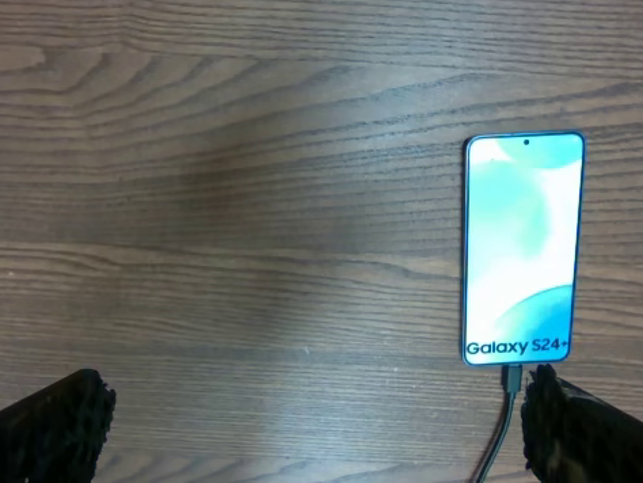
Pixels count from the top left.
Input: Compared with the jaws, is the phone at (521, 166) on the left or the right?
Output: right
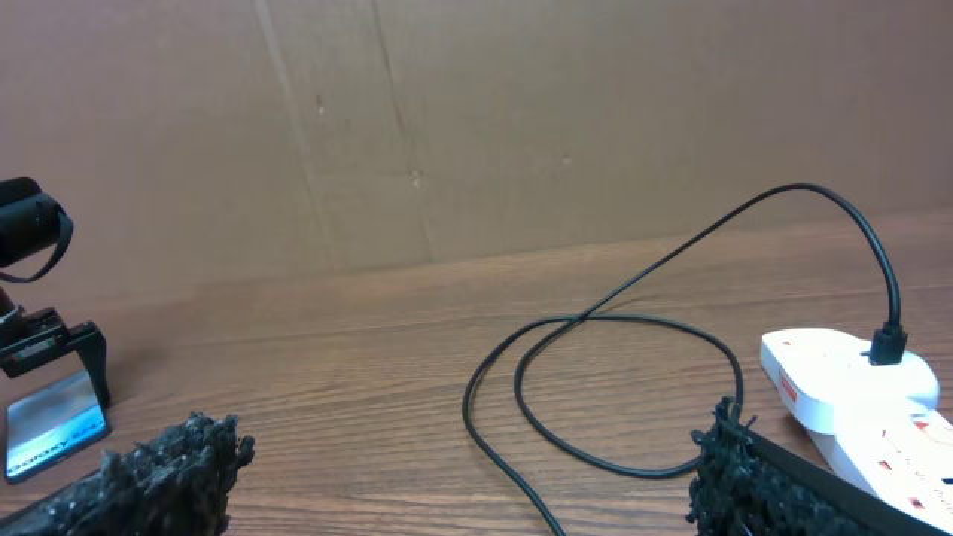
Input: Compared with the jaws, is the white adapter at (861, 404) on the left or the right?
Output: right
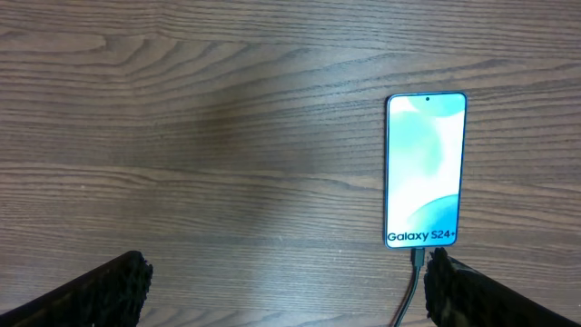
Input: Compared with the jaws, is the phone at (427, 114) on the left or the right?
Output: right
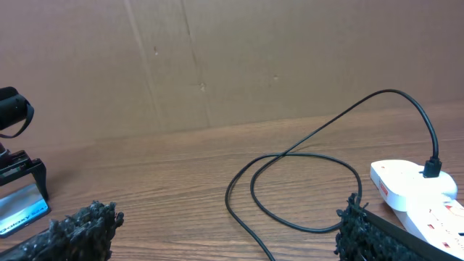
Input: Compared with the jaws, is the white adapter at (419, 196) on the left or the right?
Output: right
